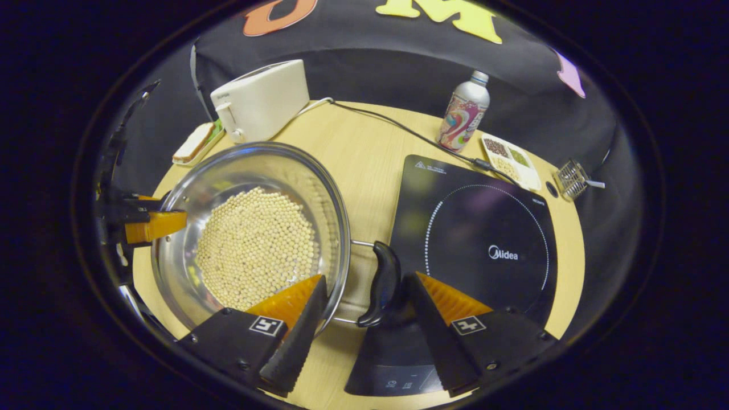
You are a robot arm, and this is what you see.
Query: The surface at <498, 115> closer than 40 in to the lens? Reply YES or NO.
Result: YES.
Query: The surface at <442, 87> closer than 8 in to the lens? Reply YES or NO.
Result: NO.
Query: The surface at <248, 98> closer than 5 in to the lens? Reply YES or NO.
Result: NO.
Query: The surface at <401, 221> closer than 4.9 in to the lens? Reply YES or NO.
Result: NO.
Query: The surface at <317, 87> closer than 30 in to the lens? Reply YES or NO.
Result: YES.
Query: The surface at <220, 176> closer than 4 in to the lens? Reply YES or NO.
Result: NO.
